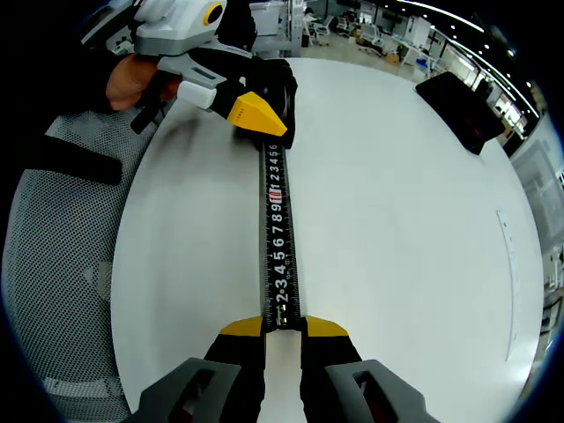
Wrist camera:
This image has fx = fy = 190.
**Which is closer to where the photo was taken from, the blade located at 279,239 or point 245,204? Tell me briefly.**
The blade located at 279,239, by the look of it.

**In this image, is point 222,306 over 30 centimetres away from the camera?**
no

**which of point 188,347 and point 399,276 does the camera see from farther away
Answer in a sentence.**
Point 399,276, it's more distant.

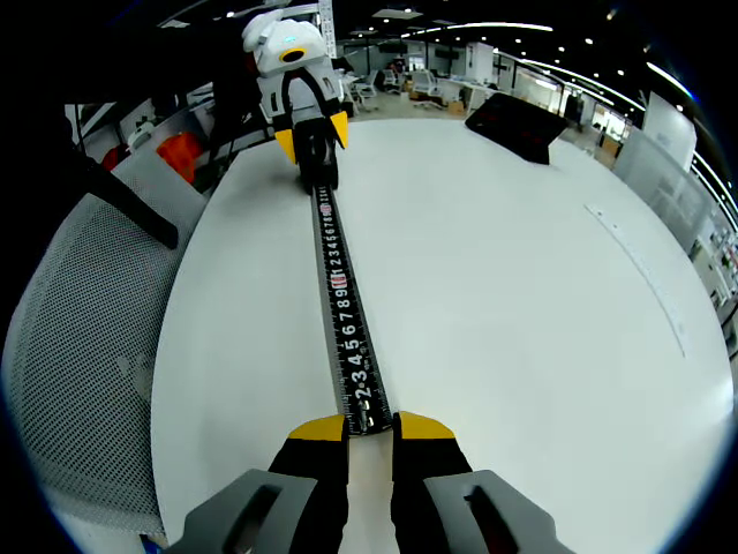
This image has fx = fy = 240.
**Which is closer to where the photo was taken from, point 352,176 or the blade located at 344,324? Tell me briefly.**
The blade located at 344,324, by the look of it.

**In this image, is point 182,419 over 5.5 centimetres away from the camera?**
yes

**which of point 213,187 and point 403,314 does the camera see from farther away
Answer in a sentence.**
Point 213,187, it's more distant.

